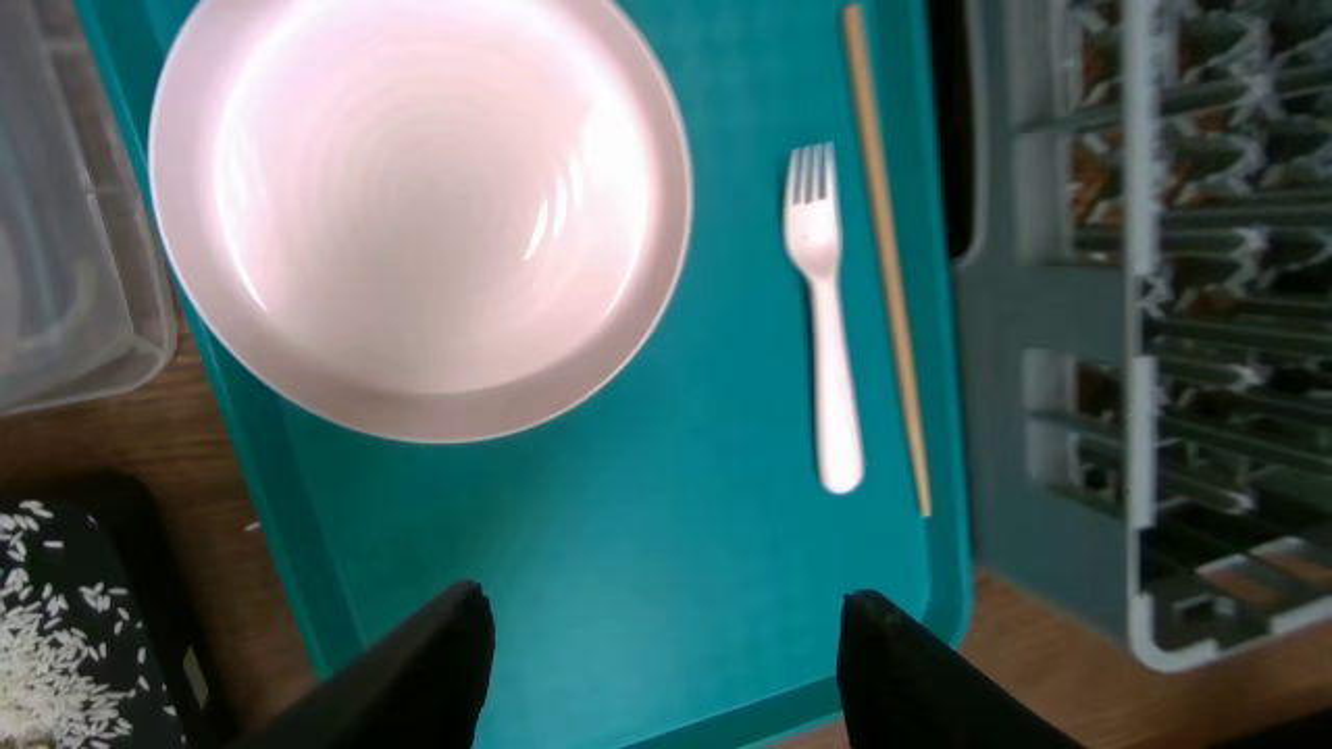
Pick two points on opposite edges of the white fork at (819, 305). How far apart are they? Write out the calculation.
True size ≈ 15.7 cm
Opposite edges: (804, 148), (838, 491)
Size in the image = √((838 - 804)² + (491 - 148)²) = 345 px
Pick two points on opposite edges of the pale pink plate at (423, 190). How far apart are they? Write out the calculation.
True size ≈ 18.4 cm
Opposite edges: (159, 221), (689, 221)
Size in the image = 689 - 159 = 530 px
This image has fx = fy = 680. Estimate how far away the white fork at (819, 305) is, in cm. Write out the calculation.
Depth = focal length × true size / size in the image = 680 × 15.7 / 345 = 30.9 cm
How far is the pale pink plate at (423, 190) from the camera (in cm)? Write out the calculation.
Depth = focal length × true size / size in the image = 680 × 18.4 / 530 = 23.6 cm
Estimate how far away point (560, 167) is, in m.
0.267
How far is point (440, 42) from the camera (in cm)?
24.8
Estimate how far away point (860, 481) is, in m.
0.324
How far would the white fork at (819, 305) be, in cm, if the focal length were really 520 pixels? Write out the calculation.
Depth = focal length × true size / size in the image = 520 × 15.7 / 345 = 23.7 cm
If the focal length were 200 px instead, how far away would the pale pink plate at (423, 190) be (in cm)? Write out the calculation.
Depth = focal length × true size / size in the image = 200 × 18.4 / 530 = 6.9 cm
